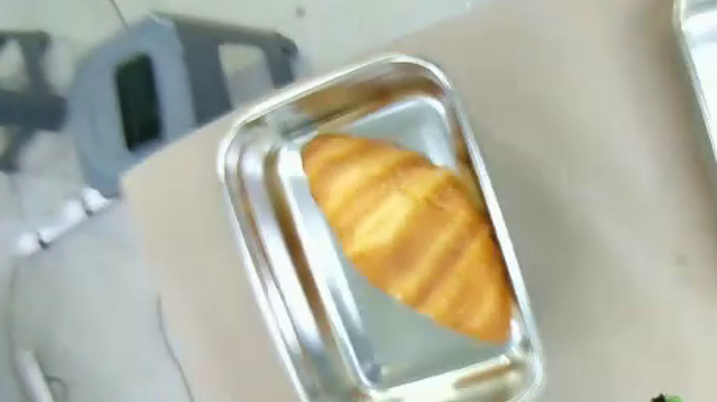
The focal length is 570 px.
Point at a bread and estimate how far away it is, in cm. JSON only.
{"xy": [406, 220], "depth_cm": 27.6}
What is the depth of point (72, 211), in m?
1.33
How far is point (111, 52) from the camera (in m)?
0.78
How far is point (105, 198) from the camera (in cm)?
131.2
